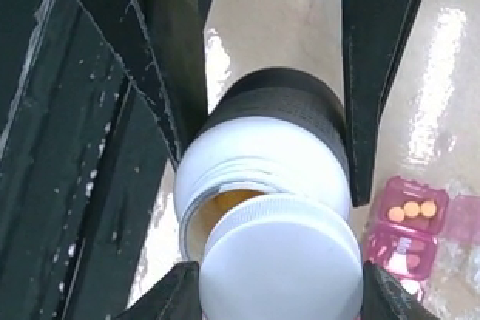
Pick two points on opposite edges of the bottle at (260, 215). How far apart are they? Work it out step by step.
True size ≈ 4.6 cm
Endpoints: (180, 225), (349, 205)
Size in the image = √((349 − 180)² + (225 − 205)²) = 170 px
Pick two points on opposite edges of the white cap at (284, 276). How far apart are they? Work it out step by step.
True size ≈ 3.7 cm
Endpoints: (201, 276), (361, 276)
Size in the image = 361 − 201 = 160 px
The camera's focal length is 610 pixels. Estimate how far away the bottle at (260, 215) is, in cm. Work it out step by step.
Depth = focal length × true size ÷ size in the image = 610 × 4.6 ÷ 170 = 16.5 cm
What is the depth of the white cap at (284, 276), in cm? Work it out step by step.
Depth = focal length × true size ÷ size in the image = 610 × 3.7 ÷ 160 = 14.1 cm
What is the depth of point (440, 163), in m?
0.387
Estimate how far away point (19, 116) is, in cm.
38.6
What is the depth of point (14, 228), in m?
0.379
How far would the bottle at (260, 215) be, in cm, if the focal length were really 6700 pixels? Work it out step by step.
Depth = focal length × true size ÷ size in the image = 6700 × 4.6 ÷ 170 = 181.3 cm
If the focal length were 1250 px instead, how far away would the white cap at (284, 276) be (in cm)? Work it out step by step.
Depth = focal length × true size ÷ size in the image = 1250 × 3.7 ÷ 160 = 28.9 cm
